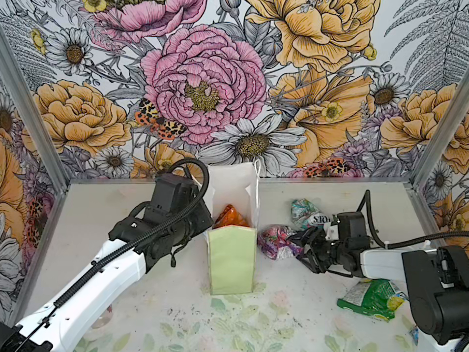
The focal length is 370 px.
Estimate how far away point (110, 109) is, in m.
1.07
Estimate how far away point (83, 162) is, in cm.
122.7
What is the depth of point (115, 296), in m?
0.53
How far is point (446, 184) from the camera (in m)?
1.13
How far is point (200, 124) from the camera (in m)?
1.11
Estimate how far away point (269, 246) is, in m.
1.00
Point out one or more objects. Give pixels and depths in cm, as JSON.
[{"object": "white green paper bag", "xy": [233, 249], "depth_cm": 81.0}, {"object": "orange corn chips bag", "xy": [229, 216], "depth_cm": 99.0}]
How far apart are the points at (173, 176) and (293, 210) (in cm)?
55.2
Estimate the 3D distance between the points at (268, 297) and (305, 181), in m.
0.48
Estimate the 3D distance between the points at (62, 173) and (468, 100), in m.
1.23
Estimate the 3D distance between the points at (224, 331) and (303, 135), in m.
0.62
